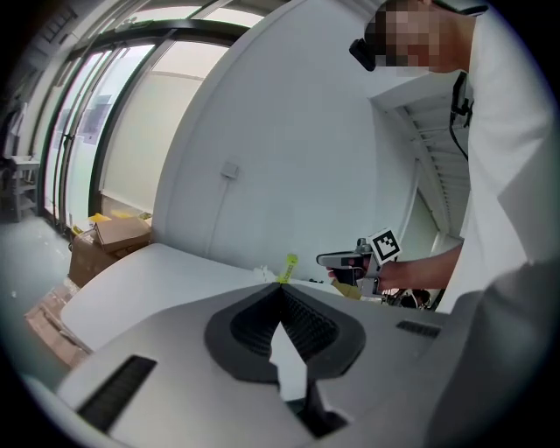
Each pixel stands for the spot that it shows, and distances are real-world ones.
### Tell me how far it is between pixel column 390, row 199 and pixel column 197, row 280.
I get 1.655 metres.

### Tell me how far it is between pixel column 364, row 284 and pixel column 326, row 171.
I get 0.745 metres.

### Tell me how far it is between pixel column 347, row 187 and pixel column 383, row 191.
I get 0.489 metres.

### I'd like to know how much farther pixel column 383, row 191 is than pixel column 185, row 278 from where the camera is.
Approximately 0.588 metres.

### For my depth test, please say which of pixel column 364, row 284 and pixel column 347, row 187 is the farther object.
Pixel column 347, row 187, by depth.

### Is pixel column 390, row 199 in excess of 0.5 metres from the lens?
Yes.

### Depth reading at pixel column 197, row 280?
It's 0.466 metres away.

### I'd like the distance from the camera to pixel column 326, row 171.
Somewhere near 0.814 metres.

